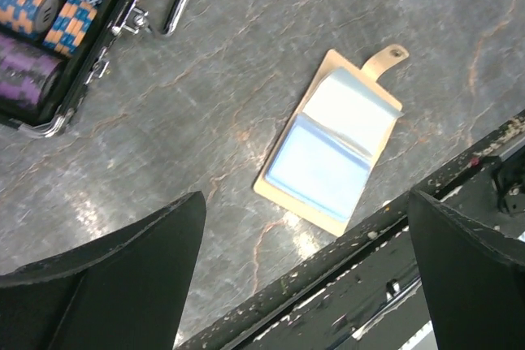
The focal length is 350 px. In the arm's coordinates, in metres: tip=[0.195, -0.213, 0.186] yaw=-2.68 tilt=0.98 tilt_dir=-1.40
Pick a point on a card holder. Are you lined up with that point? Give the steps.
Card holder: pixel (329, 140)
Going straight down, the gripper lands at: (229, 185)
Gap right in the picture ≈ 0.093 m
Gap up in the picture ≈ 0.042 m
Picture right, in the arm's axes = (cos(yaw), sin(yaw)) = (cos(-2.68), sin(-2.68)) = (-0.895, -0.445)
Picture up, in the arm's axes = (-sin(yaw), cos(yaw)) = (0.445, -0.895)
Move = gap right × picture right + gap up × picture up = 0.093 × (-0.895, -0.445) + 0.042 × (0.445, -0.895) = (-0.065, -0.079) m
Target = tip + move = (0.195, -0.213) + (-0.065, -0.079) = (0.130, -0.292) m
Distance to move = √((-0.065)² + (-0.079)²) = 0.102 m
Lined up (within 0.02 m)? 0.102 ≥ 0.02, so no
